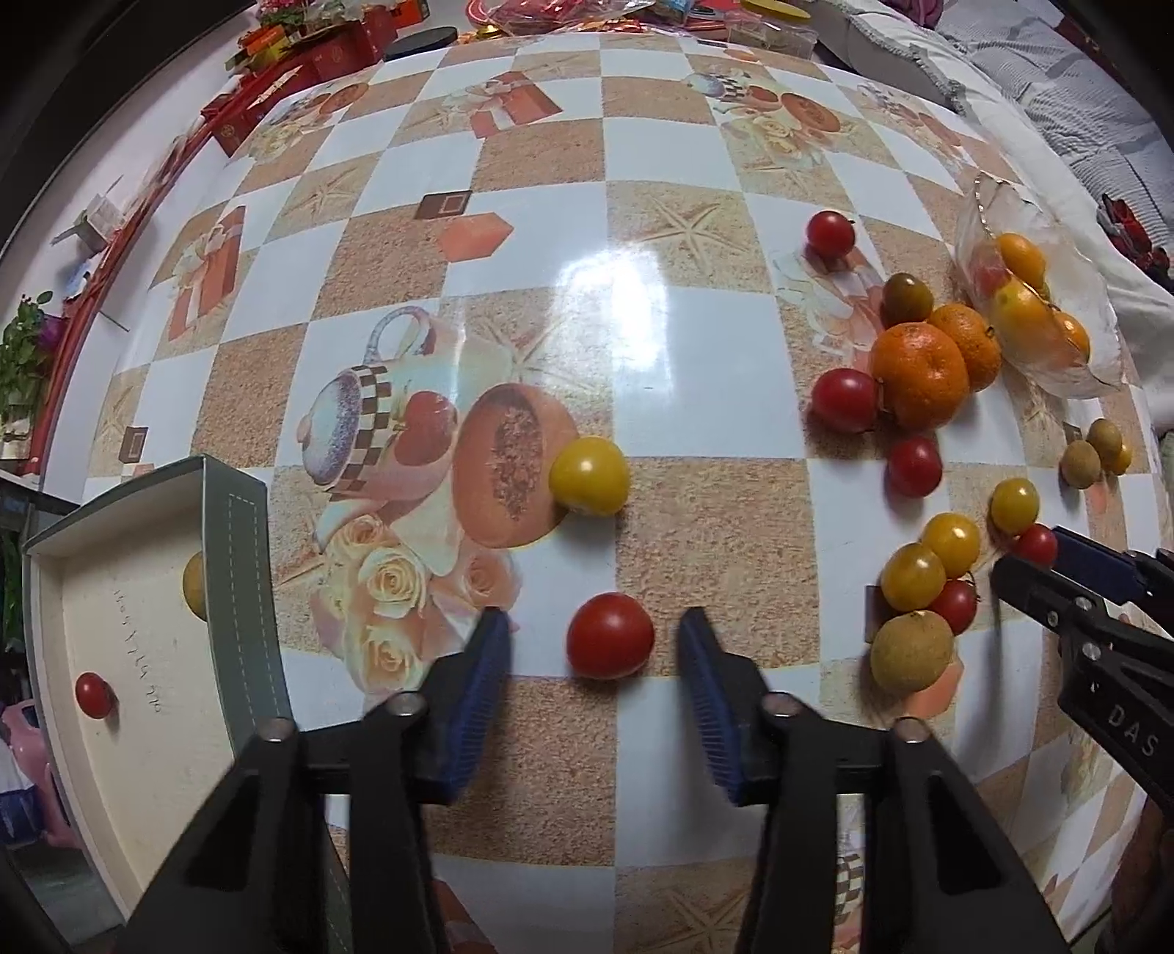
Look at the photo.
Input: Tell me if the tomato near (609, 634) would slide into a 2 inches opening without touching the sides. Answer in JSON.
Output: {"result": true}
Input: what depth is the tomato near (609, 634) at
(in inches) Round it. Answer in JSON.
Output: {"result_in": 4}
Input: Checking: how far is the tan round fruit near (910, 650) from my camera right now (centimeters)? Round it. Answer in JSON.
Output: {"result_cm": 10}
